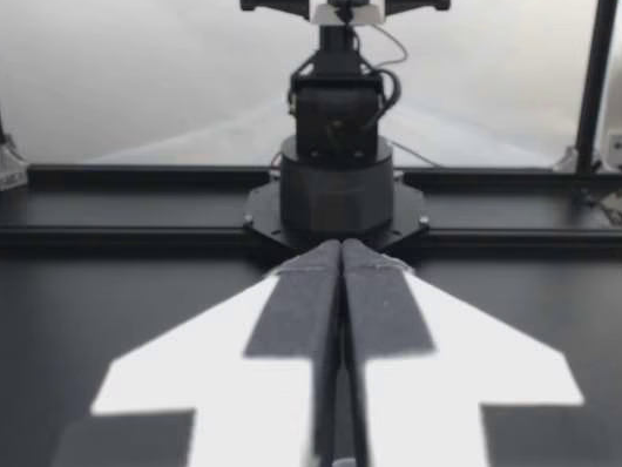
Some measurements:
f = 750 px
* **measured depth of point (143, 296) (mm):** 730
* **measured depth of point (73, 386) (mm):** 617
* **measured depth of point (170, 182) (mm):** 962
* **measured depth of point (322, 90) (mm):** 719
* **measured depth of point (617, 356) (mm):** 622
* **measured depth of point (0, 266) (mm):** 789
